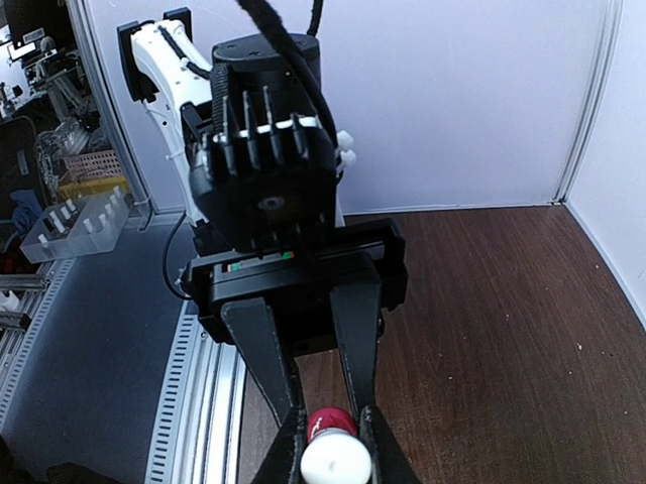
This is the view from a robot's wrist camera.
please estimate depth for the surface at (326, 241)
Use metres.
Its depth is about 0.150 metres.
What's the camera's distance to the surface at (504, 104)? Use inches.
It's 23.2 inches away.
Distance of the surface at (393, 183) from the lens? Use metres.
About 0.711 metres.
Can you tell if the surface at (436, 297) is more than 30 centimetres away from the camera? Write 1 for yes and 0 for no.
1
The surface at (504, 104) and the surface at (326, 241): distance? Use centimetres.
Straight line: 62.8 centimetres.
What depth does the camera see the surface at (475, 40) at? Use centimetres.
It's about 50.8 centimetres away.
